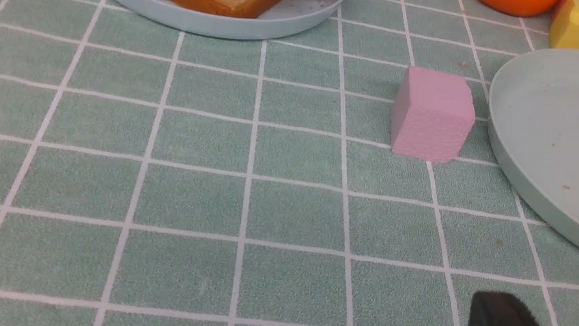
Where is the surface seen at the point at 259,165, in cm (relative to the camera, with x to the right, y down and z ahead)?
(-1.5, 0.1, 31.0)

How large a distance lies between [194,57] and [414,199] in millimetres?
151

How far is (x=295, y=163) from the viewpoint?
315 mm

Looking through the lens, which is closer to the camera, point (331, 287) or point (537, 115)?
point (331, 287)

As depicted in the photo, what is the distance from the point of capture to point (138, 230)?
26.7 cm

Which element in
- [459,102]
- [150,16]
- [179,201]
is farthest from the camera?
[150,16]

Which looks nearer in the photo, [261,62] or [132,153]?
[132,153]

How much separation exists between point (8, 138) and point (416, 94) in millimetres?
198

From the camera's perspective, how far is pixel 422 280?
277mm

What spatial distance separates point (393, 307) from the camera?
0.264 meters

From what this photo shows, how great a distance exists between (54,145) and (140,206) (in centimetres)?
5.3

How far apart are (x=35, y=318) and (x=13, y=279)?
20 millimetres

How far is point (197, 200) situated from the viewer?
285 mm

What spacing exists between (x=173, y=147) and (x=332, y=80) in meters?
0.113

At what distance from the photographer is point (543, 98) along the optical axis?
395 millimetres

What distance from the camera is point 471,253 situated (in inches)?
11.61

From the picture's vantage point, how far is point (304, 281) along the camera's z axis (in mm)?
264

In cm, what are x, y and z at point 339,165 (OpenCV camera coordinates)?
(2.6, 0.1, 32.0)

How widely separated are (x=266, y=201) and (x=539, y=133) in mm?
183

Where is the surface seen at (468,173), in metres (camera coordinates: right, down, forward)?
(0.098, 0.006, 0.335)

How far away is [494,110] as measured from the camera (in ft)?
1.199

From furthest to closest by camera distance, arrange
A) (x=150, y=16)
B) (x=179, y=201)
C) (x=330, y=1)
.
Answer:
(x=330, y=1), (x=150, y=16), (x=179, y=201)

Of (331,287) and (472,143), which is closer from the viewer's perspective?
(331,287)
